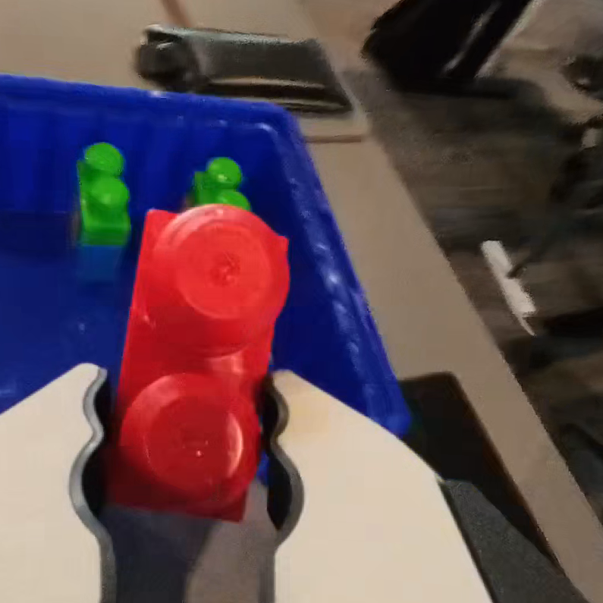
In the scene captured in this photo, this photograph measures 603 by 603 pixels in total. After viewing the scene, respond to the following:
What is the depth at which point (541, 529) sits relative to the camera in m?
0.492

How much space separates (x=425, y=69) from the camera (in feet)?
7.967

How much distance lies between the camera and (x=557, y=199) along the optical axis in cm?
238.7

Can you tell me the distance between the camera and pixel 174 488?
110 millimetres

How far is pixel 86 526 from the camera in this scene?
0.076 meters

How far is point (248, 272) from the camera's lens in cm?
12.0

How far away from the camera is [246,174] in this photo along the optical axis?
51.6 centimetres

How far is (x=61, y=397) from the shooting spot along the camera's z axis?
0.347ft

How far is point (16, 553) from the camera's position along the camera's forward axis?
0.069 m
